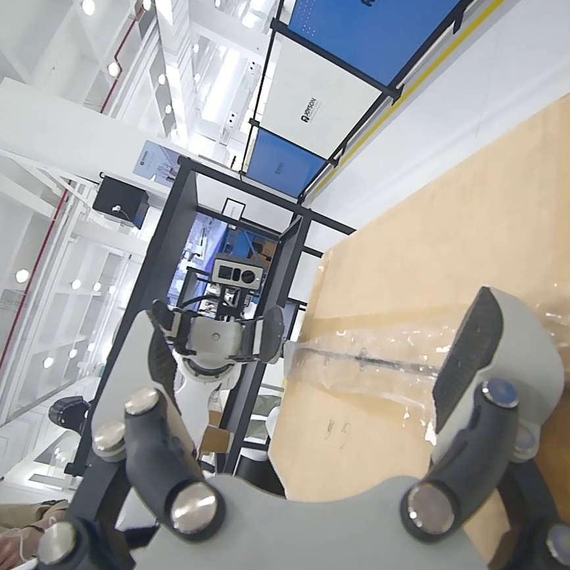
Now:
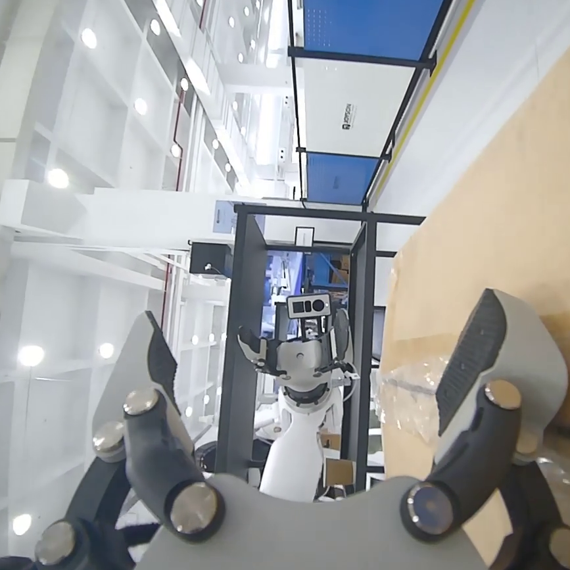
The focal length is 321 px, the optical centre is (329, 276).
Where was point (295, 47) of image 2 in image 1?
[280, 21]
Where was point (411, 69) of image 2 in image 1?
[378, 91]
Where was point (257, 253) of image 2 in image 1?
[187, 213]
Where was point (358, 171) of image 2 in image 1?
[303, 165]
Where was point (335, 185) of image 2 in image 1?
[278, 170]
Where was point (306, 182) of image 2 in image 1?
[250, 156]
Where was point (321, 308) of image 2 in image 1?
[250, 281]
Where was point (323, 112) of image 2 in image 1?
[286, 95]
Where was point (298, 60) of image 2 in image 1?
[279, 35]
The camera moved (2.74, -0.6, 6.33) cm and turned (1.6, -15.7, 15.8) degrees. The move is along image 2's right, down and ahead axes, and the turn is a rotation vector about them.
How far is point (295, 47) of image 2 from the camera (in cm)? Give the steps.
In image 1: (280, 21)
Lens distortion: too large to triangulate
Depth ≈ 195.8 cm
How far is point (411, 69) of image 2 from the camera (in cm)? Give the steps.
In image 1: (378, 91)
Lens distortion: too large to triangulate
Depth ≈ 208.4 cm
